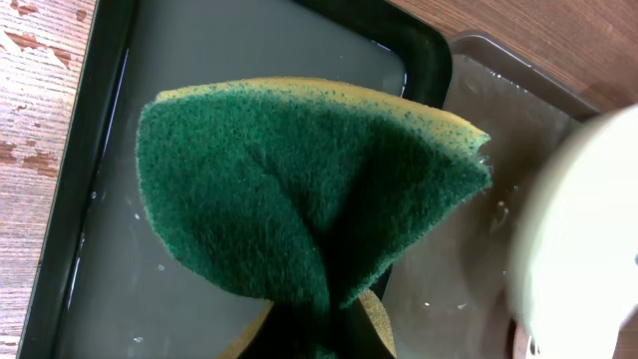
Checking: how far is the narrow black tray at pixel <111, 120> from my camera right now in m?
around 0.167 metres
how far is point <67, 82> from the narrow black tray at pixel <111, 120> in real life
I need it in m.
around 0.026 metres
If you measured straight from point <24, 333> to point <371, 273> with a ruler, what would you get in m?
around 0.158 metres
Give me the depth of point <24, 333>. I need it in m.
around 0.136 metres
